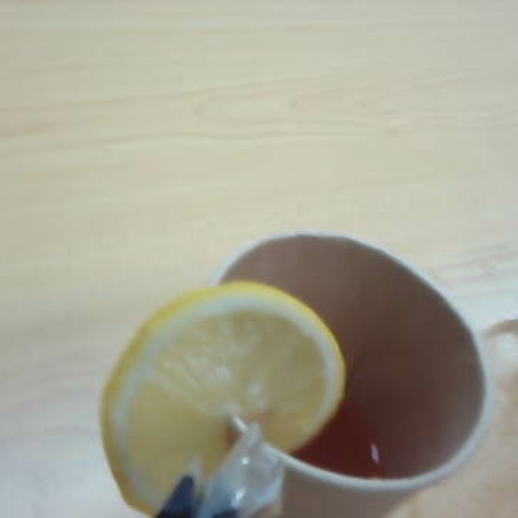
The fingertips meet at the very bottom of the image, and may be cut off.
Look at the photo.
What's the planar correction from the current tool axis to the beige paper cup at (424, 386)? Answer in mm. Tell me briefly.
The gripper should go 53 mm right and 43 mm down.
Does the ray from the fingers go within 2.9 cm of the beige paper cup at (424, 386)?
Nope.
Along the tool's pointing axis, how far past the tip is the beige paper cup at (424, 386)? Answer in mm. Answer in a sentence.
Only counting the approach direction, the beige paper cup at (424, 386) is forward of the fingertip plane by 74 mm.
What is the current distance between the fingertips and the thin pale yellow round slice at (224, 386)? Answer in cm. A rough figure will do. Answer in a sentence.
From the end effector fingertips to the thin pale yellow round slice at (224, 386) it is 4 cm.
